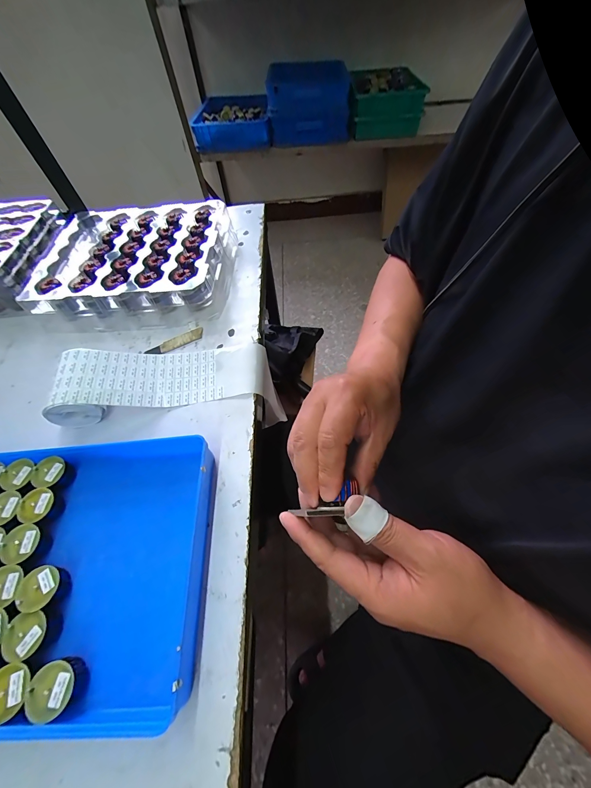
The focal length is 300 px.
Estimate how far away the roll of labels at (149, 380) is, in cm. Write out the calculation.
Opposite edges: (49, 398), (238, 394)
Physical size: about 25.5 cm
Size in the image = sqrt((238 - 49)^2 + (398 - 394)^2) = 189 px
Distance = focal length * physical size / size in the image = 300 * 25.5 / 189 = 40.5 cm
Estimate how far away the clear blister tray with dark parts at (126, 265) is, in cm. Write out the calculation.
Opposite edges: (29, 277), (235, 256)
Physical size: about 36.4 cm
Size in the image = sqrt((235 - 29)^2 + (277 - 256)^2) = 207 px
Distance = focal length * physical size / size in the image = 300 * 36.4 / 207 = 52.8 cm
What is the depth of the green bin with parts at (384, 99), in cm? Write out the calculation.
Opposite edges: (350, 90), (429, 90)
Physical size: about 33.2 cm
Size in the image = 429 - 350 = 79 px
Distance = focal length * physical size / size in the image = 300 * 33.2 / 79 = 126.1 cm
